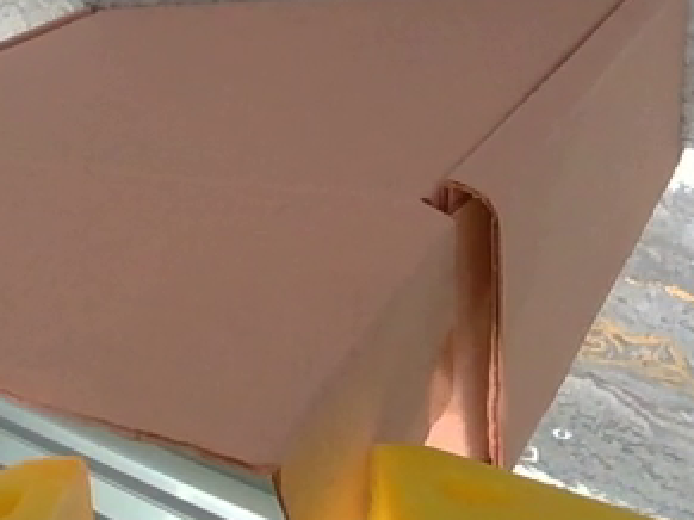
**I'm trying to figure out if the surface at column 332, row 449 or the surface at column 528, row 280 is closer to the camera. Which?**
the surface at column 332, row 449

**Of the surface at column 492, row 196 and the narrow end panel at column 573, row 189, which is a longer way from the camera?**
the narrow end panel at column 573, row 189

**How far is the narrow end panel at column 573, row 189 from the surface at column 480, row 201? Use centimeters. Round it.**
3 centimeters

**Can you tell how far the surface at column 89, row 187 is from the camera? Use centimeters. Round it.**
13 centimeters

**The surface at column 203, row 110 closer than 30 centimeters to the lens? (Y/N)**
Y

